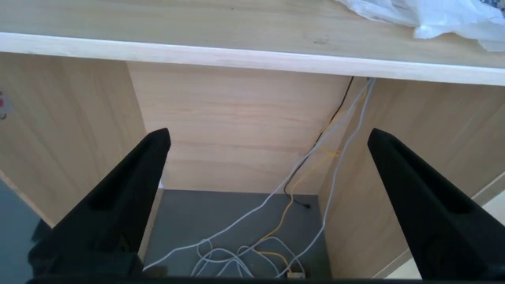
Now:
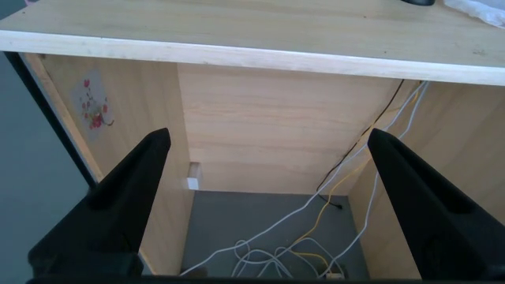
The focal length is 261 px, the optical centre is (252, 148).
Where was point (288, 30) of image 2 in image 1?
[123, 21]
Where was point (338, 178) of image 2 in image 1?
[304, 177]
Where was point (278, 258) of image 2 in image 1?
[240, 257]
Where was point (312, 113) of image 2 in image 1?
[266, 111]
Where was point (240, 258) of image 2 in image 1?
[201, 256]
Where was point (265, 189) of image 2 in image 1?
[233, 188]
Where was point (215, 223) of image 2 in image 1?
[179, 221]
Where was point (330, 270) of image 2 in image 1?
[289, 269]
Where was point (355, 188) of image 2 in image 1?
[322, 187]
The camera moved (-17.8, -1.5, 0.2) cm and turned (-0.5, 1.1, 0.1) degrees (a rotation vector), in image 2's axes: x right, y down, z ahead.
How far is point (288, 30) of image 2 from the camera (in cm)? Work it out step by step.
Match in image 1: (123, 21)
Lens distortion: small
Without the rotation = (123, 21) rotated by (0.5, -1.1, -0.1) degrees = (116, 17)
Shift in x = 116 - 288 = -172 px
Pixels from centre = 116 - 252 = -136 px
Depth = (focal length * move right - pixels from centre * move ahead) / shift = (261 * (-17.8) - (-136) * 0.2) / (-172) = (-4645.8 - (-27.2)) / (-172) = -4618.6 / (-172) = 26.9 cm
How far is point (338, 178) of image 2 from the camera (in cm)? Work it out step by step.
Match in image 1: (304, 177)
Lens distortion: small
Without the rotation = (304, 177) rotated by (0.5, -1.1, -0.1) degrees = (299, 175)
Shift in x = 299 - 338 = -39 px
Pixels from centre = 299 - 252 = 47 px
Depth = (focal length * move right - pixels from centre * move ahead) / shift = (261 * (-17.8) - 47 * 0.2) / (-39) = (-4645.8 - 9.4) / (-39) = -4655.2 / (-39) = 119.4 cm
